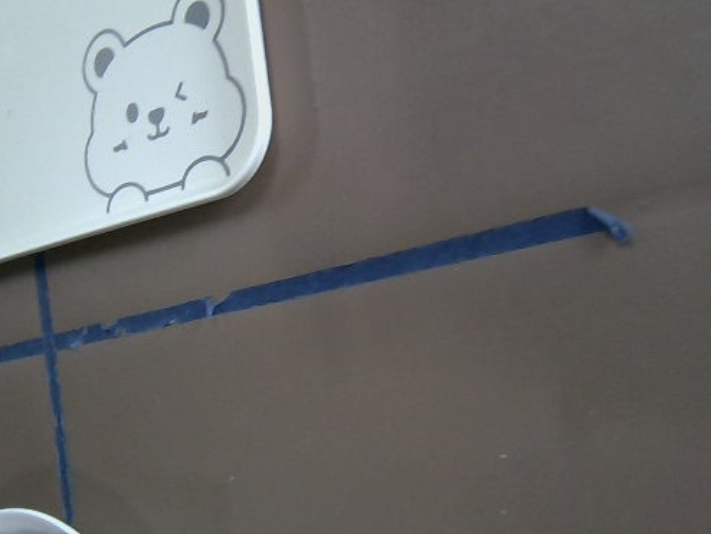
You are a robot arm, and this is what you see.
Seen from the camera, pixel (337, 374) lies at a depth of 292 millimeters.
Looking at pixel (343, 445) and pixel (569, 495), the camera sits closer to pixel (569, 495).
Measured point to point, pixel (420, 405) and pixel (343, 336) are 46 millimeters apart.
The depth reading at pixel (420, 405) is 272 millimeters.
